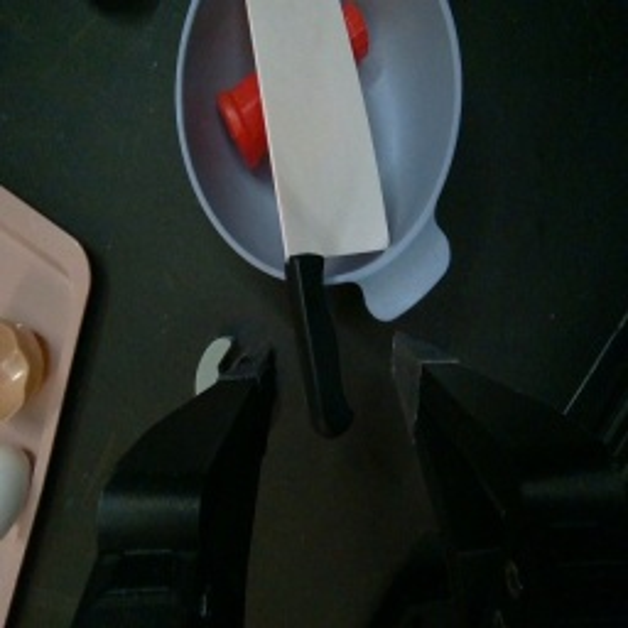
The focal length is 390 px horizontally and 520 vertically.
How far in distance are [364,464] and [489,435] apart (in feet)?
0.449

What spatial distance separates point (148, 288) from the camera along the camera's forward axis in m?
0.195

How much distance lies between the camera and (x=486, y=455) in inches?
3.19

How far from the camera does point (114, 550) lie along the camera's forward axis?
0.070 m

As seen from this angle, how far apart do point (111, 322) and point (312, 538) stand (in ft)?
0.454

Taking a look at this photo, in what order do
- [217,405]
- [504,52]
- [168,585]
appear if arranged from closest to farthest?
1. [168,585]
2. [217,405]
3. [504,52]

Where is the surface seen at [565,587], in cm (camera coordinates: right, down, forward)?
(4.3, 3.5, 6.5)

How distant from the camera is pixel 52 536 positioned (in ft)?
0.679

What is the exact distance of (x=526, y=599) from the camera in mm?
70

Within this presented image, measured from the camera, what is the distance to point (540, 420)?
0.083m

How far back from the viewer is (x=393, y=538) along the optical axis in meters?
0.212

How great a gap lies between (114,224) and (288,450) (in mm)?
126

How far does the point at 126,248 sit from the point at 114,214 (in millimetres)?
14

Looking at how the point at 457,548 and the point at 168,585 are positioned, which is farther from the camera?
the point at 457,548

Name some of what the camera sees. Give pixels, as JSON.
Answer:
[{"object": "grey-blue bowl", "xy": [423, 148]}, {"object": "cleaver", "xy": [307, 136]}]

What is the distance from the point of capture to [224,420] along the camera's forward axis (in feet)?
0.299

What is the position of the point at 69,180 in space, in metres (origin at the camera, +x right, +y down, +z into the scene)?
(-0.125, -0.050, 0.193)

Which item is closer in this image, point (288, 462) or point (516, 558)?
point (516, 558)
